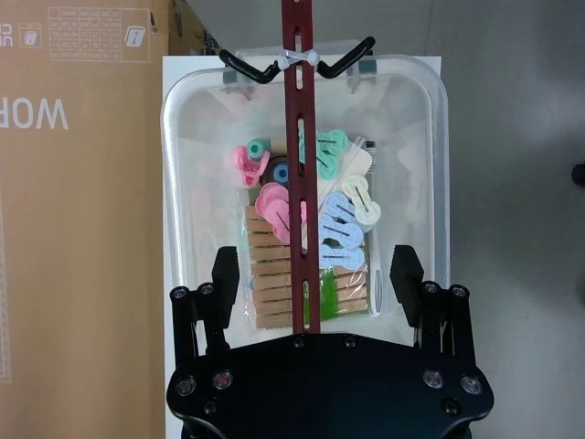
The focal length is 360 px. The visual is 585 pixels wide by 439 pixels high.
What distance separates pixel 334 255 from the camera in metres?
0.361

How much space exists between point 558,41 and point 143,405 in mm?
1131

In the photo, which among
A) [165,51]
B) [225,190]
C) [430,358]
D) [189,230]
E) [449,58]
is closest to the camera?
[430,358]

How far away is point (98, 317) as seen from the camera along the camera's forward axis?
475 millimetres

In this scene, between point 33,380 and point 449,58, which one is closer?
point 33,380

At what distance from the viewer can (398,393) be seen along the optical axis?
4.09 inches

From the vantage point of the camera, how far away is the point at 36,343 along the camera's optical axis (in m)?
0.484

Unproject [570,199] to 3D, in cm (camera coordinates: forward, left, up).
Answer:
(89.4, -70.5, 5.1)

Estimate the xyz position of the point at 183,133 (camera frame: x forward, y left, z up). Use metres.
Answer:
(0.258, 0.077, 0.062)

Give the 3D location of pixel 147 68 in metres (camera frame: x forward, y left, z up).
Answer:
(0.431, 0.173, 0.184)

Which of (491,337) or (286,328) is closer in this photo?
(286,328)

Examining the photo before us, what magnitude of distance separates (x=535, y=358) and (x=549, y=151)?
0.554 metres

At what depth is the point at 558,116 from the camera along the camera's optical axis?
0.867 meters

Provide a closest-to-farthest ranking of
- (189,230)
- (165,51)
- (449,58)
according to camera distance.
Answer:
1. (189,230)
2. (165,51)
3. (449,58)

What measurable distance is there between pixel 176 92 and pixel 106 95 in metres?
0.251

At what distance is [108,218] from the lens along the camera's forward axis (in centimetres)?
45.8

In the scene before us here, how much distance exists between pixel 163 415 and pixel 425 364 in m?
0.481

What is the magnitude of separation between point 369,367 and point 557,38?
1.058 meters

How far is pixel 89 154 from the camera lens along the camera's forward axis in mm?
448

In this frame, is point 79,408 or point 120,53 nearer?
point 120,53

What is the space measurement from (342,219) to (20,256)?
0.427 m

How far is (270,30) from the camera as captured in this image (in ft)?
2.966

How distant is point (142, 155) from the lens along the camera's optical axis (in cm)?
44.6
